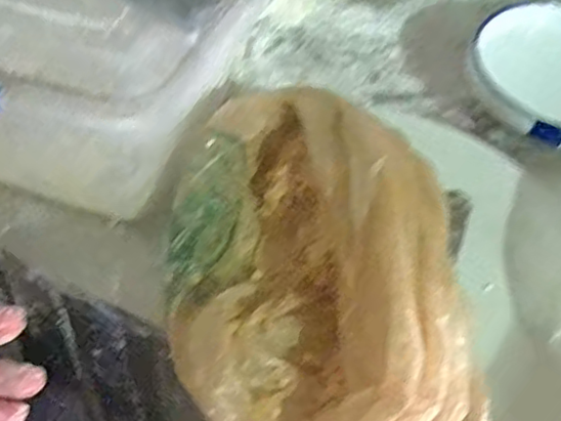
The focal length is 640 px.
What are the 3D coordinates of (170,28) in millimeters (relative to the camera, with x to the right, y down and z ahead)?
(-66, -108, 372)

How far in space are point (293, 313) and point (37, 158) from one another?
0.675 ft

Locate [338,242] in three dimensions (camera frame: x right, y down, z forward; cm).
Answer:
(3.6, 2.1, 43.7)

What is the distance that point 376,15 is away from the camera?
666 mm

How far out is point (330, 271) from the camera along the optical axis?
0.44 m

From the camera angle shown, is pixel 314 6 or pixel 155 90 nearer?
pixel 155 90

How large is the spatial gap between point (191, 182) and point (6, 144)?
138 millimetres

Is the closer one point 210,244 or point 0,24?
point 0,24

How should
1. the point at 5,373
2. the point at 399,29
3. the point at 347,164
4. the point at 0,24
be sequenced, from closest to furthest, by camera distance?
the point at 5,373, the point at 0,24, the point at 347,164, the point at 399,29

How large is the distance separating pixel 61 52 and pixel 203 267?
16.7 cm

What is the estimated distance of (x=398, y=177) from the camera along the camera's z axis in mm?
422

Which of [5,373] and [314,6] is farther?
[314,6]

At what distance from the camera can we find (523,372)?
442 mm

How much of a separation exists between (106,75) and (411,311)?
0.22 metres

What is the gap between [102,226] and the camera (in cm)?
47.3

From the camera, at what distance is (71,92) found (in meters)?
0.36

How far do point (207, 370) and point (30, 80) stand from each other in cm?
19.8

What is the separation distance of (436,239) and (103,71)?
225 mm

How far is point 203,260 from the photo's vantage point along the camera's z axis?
0.43 m

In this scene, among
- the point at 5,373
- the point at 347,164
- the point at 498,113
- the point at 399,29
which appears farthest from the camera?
the point at 399,29

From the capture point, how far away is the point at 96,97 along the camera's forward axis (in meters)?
0.36

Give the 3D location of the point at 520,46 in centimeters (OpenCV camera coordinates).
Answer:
(20.4, -14.3, 60.1)

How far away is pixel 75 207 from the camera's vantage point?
1.539 ft
